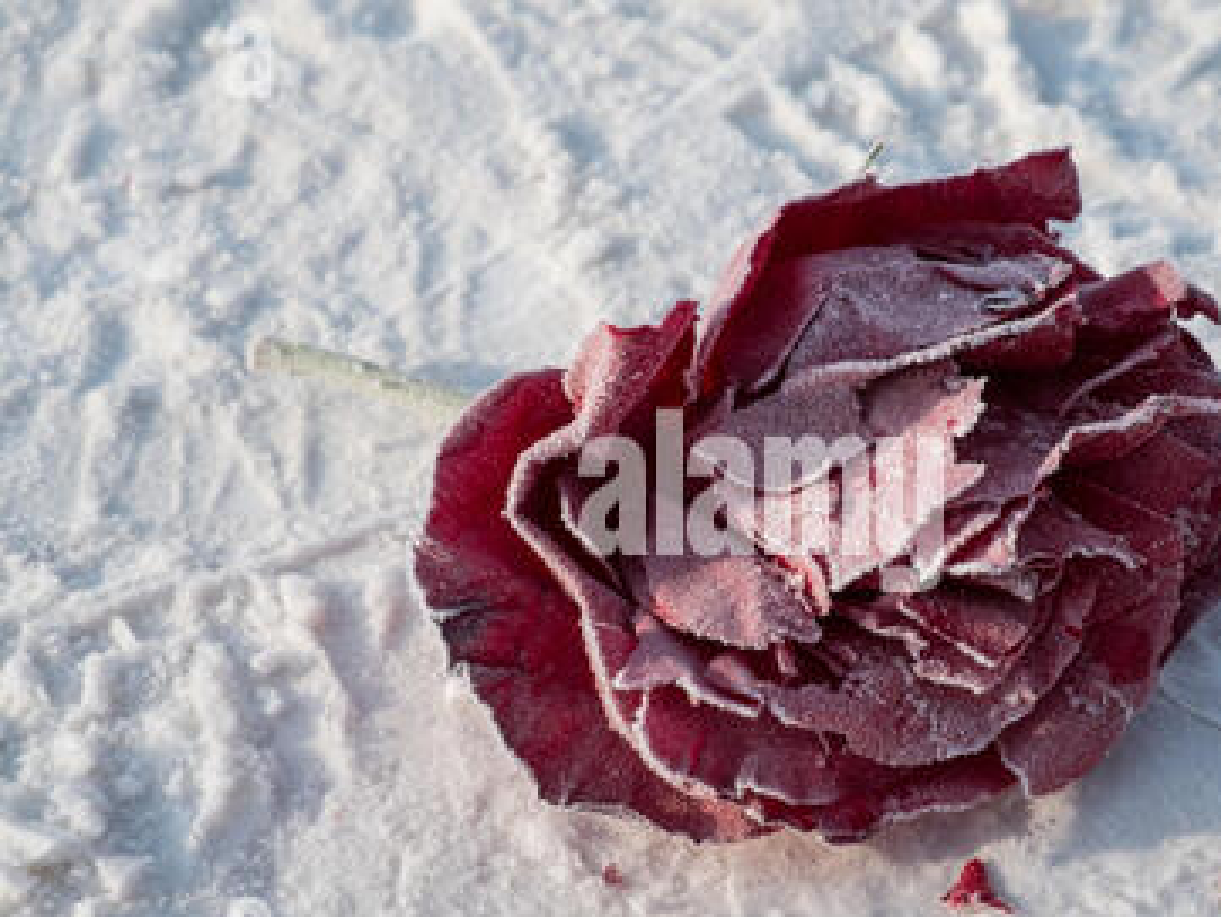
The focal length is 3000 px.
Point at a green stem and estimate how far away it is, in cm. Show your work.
Position in the image: (353, 373)
Endpoints: (255, 346), (468, 404)
Size in pixels = sqrt((468 - 255)^2 + (404 - 346)^2) = 221 px
Actual size: about 2.1 cm
Distance = focal length * actual size / size in pixels = 3000 * 2.1 / 221 = 28.5 cm
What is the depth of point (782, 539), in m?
0.23
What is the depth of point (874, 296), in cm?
23.4
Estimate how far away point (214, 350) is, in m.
0.29
